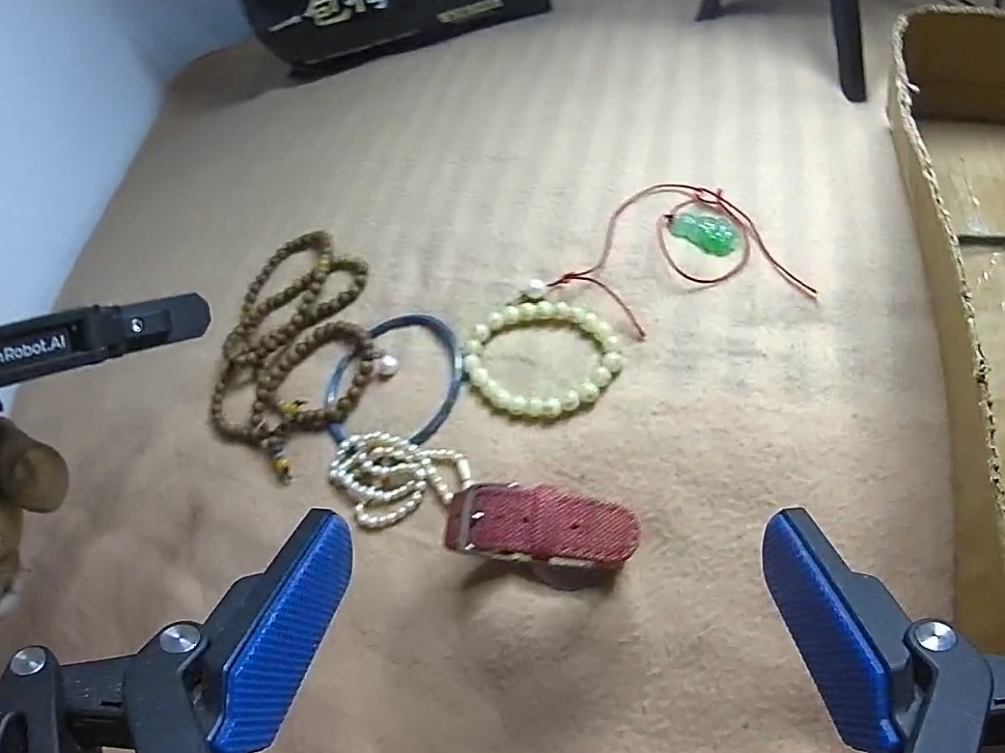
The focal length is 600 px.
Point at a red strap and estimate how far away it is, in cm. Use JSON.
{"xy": [541, 528], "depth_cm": 15.6}
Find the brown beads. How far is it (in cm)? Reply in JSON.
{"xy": [290, 329], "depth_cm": 29.0}
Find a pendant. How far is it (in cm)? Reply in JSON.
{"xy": [705, 233], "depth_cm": 24.6}
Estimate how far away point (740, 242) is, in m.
0.241
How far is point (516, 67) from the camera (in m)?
0.353
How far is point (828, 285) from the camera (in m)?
0.219
